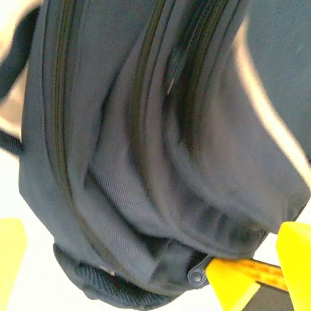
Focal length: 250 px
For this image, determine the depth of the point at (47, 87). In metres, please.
0.129 m
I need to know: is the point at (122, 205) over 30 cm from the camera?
no
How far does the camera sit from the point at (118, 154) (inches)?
5.6 in
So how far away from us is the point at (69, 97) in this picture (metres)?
0.130 m
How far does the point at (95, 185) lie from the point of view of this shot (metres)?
0.149 m
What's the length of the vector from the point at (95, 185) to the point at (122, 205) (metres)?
0.020 m
